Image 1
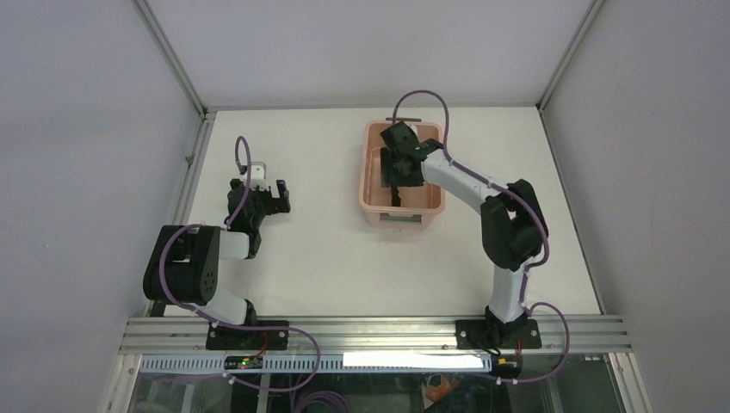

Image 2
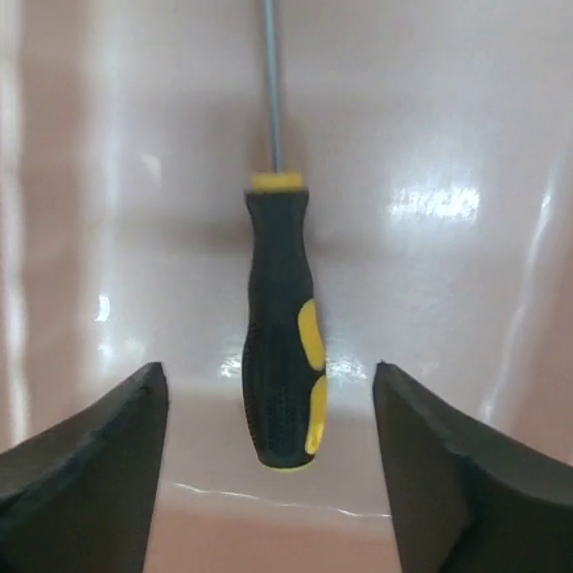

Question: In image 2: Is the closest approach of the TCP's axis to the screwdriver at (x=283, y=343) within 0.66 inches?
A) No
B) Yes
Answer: A

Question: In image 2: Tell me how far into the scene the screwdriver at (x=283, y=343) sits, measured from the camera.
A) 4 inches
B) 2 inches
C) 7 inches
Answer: C

